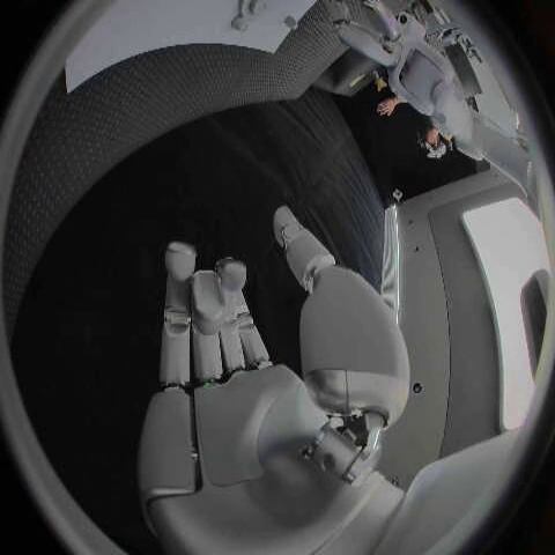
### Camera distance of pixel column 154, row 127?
~0.179 metres

